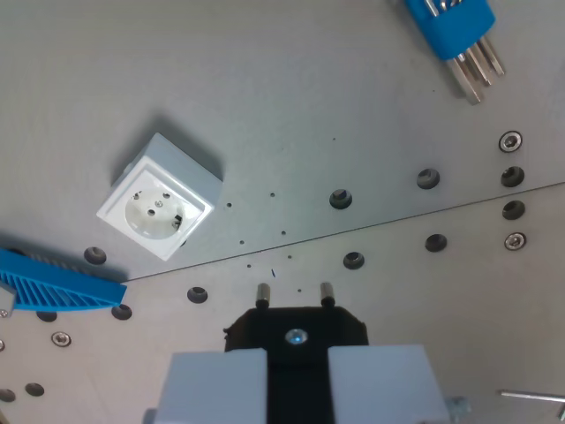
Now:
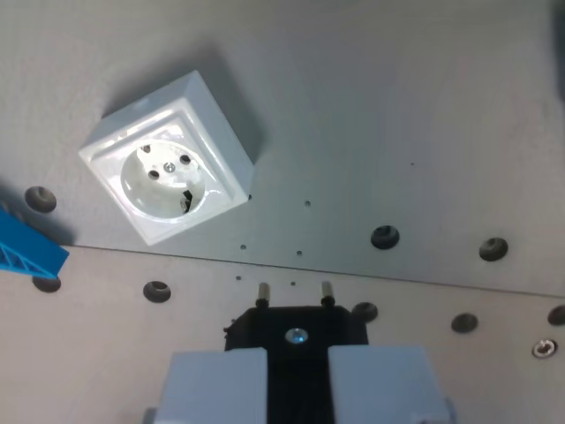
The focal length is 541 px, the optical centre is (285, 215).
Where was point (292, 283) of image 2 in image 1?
[289, 257]
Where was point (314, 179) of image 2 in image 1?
[269, 176]
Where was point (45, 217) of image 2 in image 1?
[102, 267]
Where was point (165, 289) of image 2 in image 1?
[204, 292]
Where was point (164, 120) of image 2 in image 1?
[137, 175]
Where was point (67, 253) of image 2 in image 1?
[125, 287]
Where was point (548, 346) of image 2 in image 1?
[518, 238]
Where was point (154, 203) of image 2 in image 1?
[157, 231]
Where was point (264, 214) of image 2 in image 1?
[245, 213]
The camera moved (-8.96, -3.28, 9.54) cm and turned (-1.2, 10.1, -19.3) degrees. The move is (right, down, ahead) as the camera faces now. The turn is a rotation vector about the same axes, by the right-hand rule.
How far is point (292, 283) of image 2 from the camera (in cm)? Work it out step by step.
In image 1: (289, 257)
Lens distortion: small
With the camera's turn undone = (289, 257) rotated by (1.2, -10.1, 19.3) degrees = (182, 229)
Shift in x = 182 - 292 = -110 px
Pixels from centre = 182 - 285 = -103 px
Depth = (focal length * move right - pixels from centre * move ahead) / shift = (541 * (-8.96) - (-103) * 9.54) / (-110) = (-4847.36 - (-982.62)) / (-110) = -3864.74 / (-110) = 35.1 cm
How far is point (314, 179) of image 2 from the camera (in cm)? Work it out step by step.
In image 1: (269, 176)
Lens distortion: small
With the camera's turn undone = (269, 176) rotated by (1.2, -10.1, 19.3) degrees = (190, 145)
Shift in x = 190 - 314 = -124 px
Pixels from centre = 190 - 285 = -95 px
Depth = (focal length * move right - pixels from centre * move ahead) / shift = (541 * (-8.96) - (-95) * 9.54) / (-124) = (-4847.36 - (-906.3)) / (-124) = -3941.06 / (-124) = 31.8 cm
